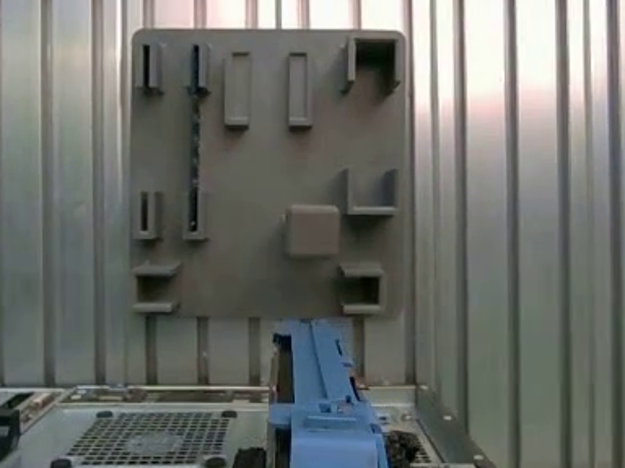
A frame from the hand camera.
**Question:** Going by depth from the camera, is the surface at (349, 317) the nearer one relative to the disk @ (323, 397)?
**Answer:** No.

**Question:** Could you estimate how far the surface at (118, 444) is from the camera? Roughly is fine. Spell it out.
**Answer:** Three hundred sixty-seven millimetres.

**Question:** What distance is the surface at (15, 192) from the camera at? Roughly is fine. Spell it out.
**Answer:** Four hundred eighty-two millimetres.

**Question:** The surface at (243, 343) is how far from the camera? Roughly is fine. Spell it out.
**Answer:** Four hundred ninety-three millimetres.

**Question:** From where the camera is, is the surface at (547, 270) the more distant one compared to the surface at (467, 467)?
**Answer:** Yes.

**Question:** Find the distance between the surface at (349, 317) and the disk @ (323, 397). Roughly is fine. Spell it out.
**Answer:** Three hundred twenty-two millimetres.

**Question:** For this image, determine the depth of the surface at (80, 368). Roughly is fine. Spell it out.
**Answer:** Four hundred eighty-nine millimetres.

